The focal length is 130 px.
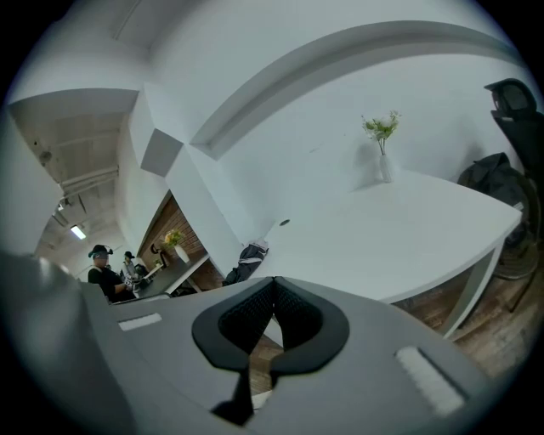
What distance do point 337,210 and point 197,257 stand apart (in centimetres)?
133.4

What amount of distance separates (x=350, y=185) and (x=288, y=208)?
0.379 metres

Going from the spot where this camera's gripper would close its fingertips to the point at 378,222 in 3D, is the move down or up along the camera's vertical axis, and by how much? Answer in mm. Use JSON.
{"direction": "up", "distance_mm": 32}

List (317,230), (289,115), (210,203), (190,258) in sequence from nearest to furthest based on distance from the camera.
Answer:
(317,230), (289,115), (210,203), (190,258)

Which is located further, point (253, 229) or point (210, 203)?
point (253, 229)

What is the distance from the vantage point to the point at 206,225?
83.3 cm

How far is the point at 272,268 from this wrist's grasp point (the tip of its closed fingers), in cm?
30.1

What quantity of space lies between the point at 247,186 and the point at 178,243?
100.1 cm

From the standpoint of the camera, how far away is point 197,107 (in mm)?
548

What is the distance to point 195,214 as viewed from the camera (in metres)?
0.842

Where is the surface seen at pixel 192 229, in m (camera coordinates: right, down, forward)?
(-0.888, 0.165, 1.286)

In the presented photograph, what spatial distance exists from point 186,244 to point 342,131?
191.1cm

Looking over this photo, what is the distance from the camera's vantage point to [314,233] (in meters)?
0.457

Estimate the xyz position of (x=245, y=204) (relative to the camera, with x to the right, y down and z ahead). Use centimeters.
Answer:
(-19.2, -7.5, 88.6)

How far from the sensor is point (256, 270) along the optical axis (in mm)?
416

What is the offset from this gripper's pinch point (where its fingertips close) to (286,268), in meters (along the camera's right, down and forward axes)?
(0.046, 0.101, 0.248)

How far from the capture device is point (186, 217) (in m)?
0.899

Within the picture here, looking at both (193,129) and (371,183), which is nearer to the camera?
(371,183)

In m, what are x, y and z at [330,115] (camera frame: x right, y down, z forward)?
(0.285, -0.495, 0.509)

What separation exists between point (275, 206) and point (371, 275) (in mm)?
663

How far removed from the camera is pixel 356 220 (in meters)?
0.376

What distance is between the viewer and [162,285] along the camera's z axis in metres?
0.910

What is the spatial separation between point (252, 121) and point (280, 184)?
16.38 inches

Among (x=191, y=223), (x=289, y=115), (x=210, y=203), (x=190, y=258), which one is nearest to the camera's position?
(x=289, y=115)

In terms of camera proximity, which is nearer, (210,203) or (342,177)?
(342,177)

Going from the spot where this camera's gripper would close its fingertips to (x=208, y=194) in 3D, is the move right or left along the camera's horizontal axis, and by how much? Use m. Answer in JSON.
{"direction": "left", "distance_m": 0.375}

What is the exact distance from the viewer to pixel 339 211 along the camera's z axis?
1.648ft
